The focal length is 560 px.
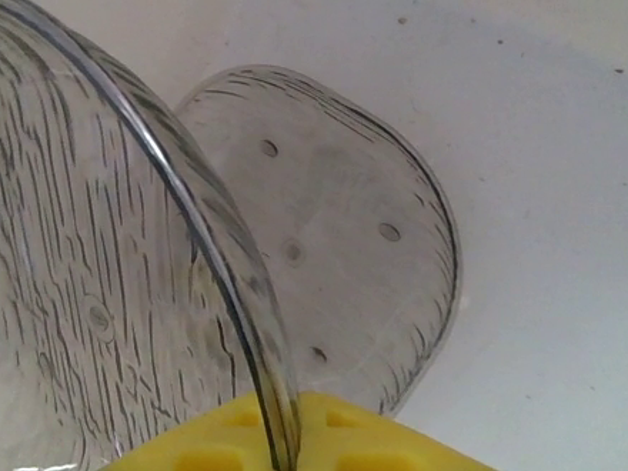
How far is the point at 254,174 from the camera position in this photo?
9.32 inches

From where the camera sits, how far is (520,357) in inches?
7.98

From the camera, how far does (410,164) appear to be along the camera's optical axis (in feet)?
0.683

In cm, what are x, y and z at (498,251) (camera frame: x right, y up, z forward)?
(6.5, -0.6, 19.9)

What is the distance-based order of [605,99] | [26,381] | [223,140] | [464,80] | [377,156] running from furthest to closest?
[223,140] > [377,156] > [464,80] > [605,99] > [26,381]

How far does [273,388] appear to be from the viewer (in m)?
0.081

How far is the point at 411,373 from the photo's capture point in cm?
22.4

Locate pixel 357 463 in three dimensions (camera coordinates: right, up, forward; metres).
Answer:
(0.005, -0.029, 0.072)

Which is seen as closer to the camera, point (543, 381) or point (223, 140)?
point (543, 381)

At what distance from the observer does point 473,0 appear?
0.185 metres

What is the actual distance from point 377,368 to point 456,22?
13.4 cm

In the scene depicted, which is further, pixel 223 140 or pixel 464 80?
pixel 223 140

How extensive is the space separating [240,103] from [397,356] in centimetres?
12.6

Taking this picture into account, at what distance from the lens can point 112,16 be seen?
0.277m

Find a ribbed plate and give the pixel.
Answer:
(50, 244)

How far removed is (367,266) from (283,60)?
9.1cm

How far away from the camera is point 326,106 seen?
8.74 inches

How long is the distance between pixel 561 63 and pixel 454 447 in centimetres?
14.7
